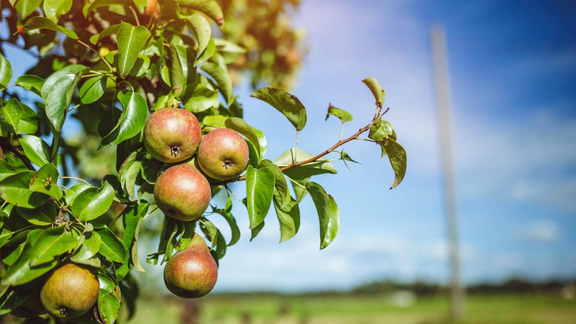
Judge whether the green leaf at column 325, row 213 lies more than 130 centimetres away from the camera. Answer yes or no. no
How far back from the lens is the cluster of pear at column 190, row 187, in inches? 23.1 inches
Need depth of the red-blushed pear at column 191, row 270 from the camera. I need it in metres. 0.608 metres
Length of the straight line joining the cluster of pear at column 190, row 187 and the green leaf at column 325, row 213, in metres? 0.171 metres
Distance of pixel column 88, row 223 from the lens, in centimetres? 56.7 centimetres
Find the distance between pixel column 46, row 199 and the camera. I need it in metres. 0.558 metres
